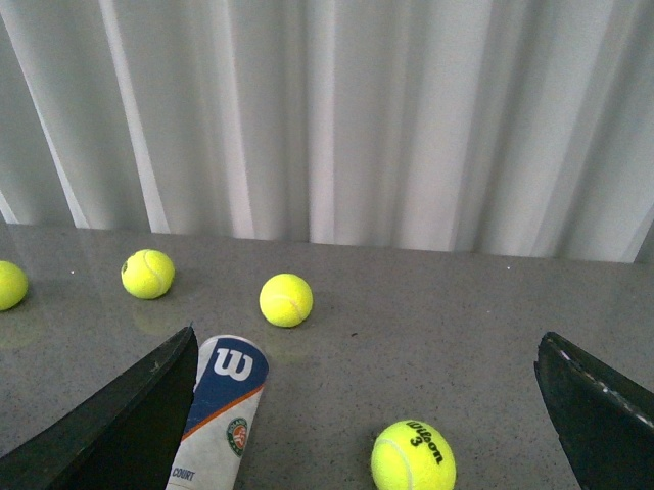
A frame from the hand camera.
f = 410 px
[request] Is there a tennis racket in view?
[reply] No, there is no tennis racket in view.
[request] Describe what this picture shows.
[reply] Four yellow tennis balls and a blue and white Wilson tennis ball can are on a dark grey surface in front of a pale curtain, with two black gripper fingers at the sides.
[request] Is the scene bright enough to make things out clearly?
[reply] Yes, the lighting is even and things are easy to make out.
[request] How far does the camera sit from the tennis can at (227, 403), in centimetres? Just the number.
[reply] 34.9
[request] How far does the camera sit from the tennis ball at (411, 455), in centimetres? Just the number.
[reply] 31.3
